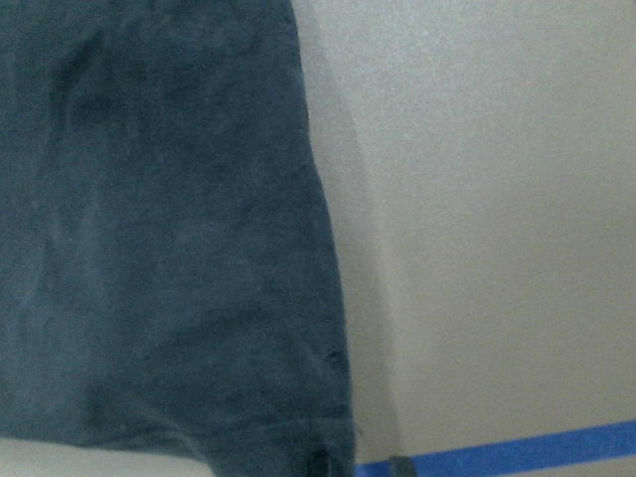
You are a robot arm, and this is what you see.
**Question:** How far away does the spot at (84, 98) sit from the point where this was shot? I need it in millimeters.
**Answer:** 177 mm.

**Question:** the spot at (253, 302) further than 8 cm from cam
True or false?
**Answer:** True.

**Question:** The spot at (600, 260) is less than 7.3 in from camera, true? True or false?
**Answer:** True.

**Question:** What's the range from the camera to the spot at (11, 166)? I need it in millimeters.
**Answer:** 179 mm.

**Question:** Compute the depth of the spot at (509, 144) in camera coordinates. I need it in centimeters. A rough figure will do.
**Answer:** 15 cm.

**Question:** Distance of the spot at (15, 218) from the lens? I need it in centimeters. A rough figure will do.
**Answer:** 18 cm.

